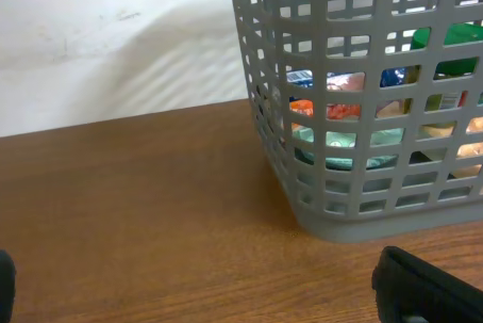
**Based on the hand-eye camera, up or down to aim at the basket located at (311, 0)?**
Up

**Could you work out how far sideways the hand has to go to line up with the basket?**
59 millimetres right

**How far must you still advance to be level with the basket?**
141 millimetres

